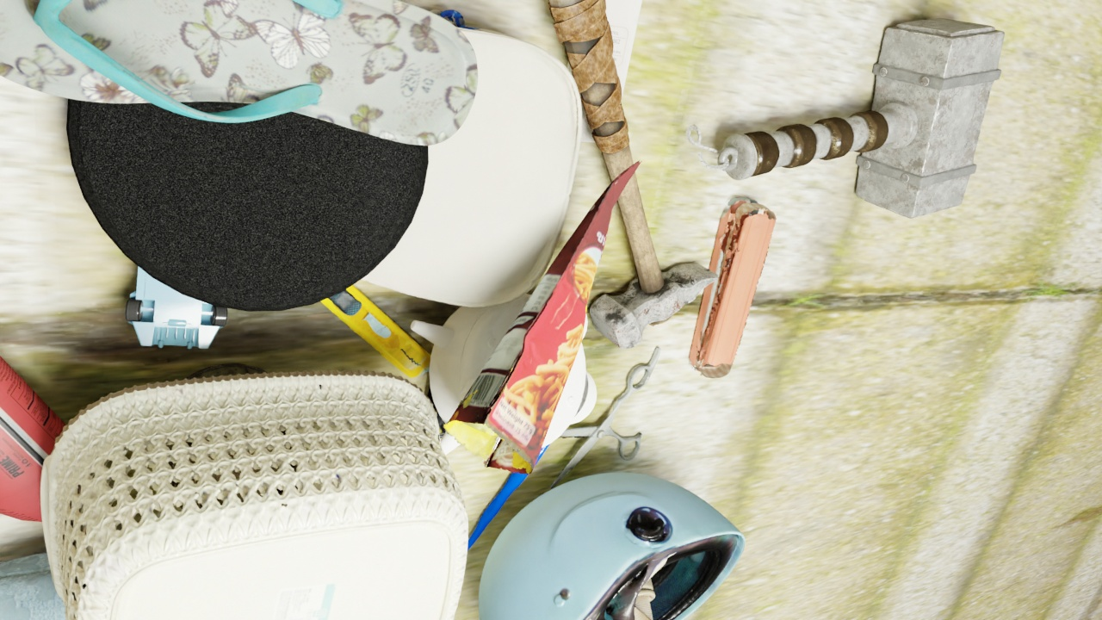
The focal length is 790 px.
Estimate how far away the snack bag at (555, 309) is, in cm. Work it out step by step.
Endpoints: (636, 164), (454, 438)
True size ≈ 22.8 cm
Size in the image = √((636 - 454)² + (438 - 164)²) = 329 px
Depth = focal length × true size / size in the image = 790 × 22.8 / 329 = 54.7 cm
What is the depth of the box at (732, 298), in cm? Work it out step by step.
Endpoints: (752, 199), (707, 376)
True size ≈ 17.8 cm
Size in the image = √((752 - 707)² + (376 - 199)²) = 183 px
Depth = focal length × true size / size in the image = 790 × 17.8 / 183 = 76.8 cm
